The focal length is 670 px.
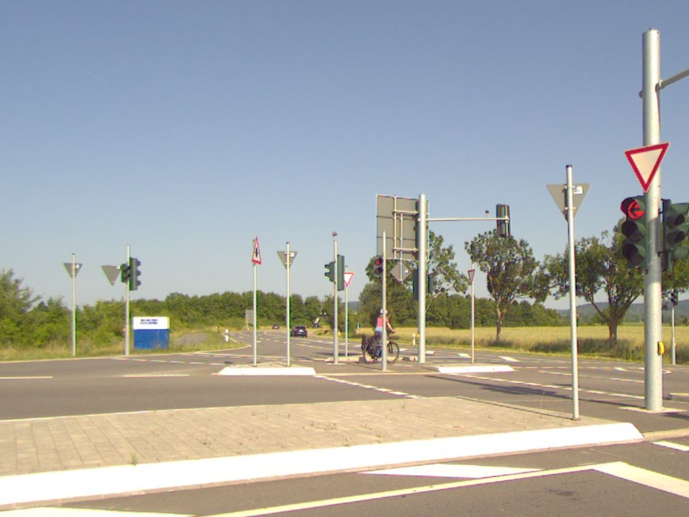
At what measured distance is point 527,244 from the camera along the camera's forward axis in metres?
56.8

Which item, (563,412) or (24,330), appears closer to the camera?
(563,412)

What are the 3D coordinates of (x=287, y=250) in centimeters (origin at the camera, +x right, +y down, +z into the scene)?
(-154, -19, 1876)

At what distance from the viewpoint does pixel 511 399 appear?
1135cm

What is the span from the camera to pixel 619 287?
145ft

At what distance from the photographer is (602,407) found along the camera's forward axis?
392 inches

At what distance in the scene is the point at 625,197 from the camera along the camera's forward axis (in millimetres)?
10942

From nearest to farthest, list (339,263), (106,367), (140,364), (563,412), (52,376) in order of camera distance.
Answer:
(563,412)
(52,376)
(106,367)
(140,364)
(339,263)

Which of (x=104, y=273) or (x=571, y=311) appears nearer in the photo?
(x=571, y=311)

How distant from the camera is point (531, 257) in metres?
56.8

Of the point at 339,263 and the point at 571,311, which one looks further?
the point at 339,263

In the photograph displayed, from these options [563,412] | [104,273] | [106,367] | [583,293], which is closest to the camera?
[563,412]

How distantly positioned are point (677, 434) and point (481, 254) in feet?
177

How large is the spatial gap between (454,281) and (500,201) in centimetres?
4367

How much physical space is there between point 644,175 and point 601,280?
125 feet

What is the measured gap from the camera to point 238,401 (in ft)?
32.8

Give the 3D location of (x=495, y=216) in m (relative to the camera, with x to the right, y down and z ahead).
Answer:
(6.19, -1.64, 27.19)

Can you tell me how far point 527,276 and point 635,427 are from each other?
46967 mm

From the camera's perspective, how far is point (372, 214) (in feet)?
82.1

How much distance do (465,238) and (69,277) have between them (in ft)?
133

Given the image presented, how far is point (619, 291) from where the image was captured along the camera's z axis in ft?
144

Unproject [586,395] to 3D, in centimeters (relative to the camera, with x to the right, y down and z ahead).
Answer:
(441, 239, 1173)

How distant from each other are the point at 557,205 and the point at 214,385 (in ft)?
25.0
